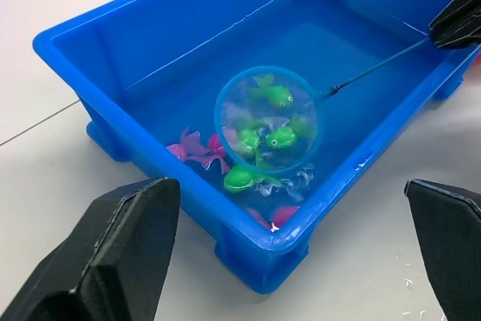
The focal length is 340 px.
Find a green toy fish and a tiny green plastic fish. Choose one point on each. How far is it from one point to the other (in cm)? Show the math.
Green toy fish: at (238, 180), depth ≈ 22.0 cm
Tiny green plastic fish: at (282, 138), depth ≈ 22.5 cm
Difference across the image ≈ 4.0 cm
Depth difference = 22.5 - 22.0 = 0.5 cm
Straight-line distance = √(difference across the image² + depth difference²) = √(4.0² + 0.5²) = 4.0 cm
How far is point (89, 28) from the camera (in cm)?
20.3
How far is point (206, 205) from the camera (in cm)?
15.4
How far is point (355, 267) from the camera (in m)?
0.23
